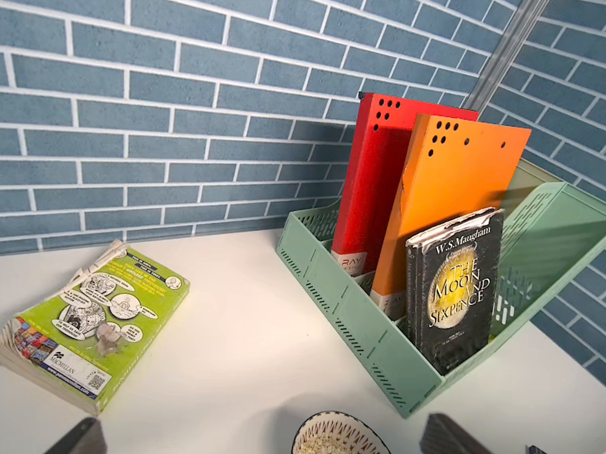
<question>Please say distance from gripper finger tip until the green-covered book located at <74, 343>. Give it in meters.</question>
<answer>0.332</answer>
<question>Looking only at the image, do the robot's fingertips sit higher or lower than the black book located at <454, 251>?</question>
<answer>lower</answer>
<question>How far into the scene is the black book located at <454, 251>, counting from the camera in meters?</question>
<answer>0.414</answer>
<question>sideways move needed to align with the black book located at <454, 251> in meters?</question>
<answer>0.237 right</answer>
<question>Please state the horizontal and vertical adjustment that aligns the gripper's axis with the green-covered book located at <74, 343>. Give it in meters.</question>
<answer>0.200 left / 0.170 down</answer>
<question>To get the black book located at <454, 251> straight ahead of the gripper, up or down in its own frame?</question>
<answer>down</answer>
